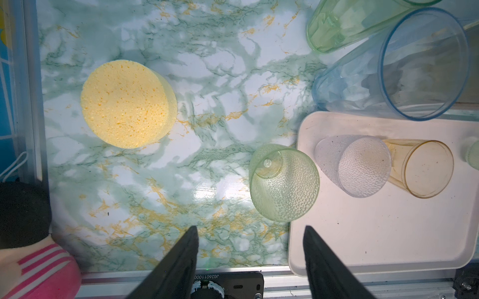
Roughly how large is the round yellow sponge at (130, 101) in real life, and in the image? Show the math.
True span ≈ 10.3 cm
Edges: (107, 143), (149, 68)
Span in the image = √((149 − 107)² + (143 − 68)²) = 86 px
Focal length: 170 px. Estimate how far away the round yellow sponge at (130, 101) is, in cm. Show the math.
Distance = focal length × true span ÷ span in the image = 170 × 10.3 ÷ 86 = 20.4 cm
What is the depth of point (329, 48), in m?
0.24
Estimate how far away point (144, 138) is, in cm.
21.6
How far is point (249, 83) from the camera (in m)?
0.26
